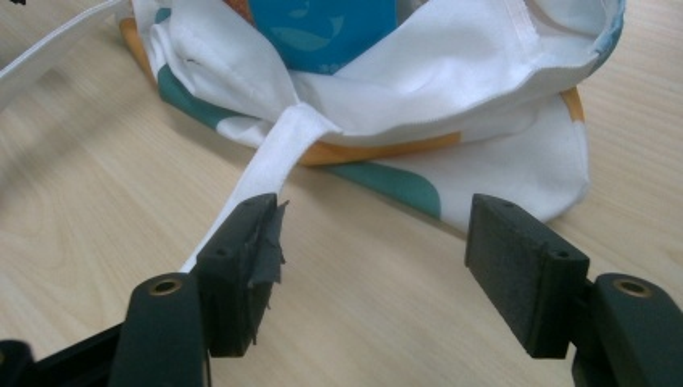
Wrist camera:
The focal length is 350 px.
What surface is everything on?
It is a light wood-grain surface, like a tabletop.

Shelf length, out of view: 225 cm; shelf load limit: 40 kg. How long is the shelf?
225 cm

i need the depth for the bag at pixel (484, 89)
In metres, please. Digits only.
0.162

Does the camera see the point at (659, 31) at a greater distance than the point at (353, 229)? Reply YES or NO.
YES

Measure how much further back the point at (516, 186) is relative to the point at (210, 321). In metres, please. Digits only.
0.101

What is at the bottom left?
It is a black gripper finger with a ragged dark piece on its inner side.

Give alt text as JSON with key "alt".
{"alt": "Black gripper fingers in front of a white fabric bag with teal and orange shapes on a light wood-grain surface"}

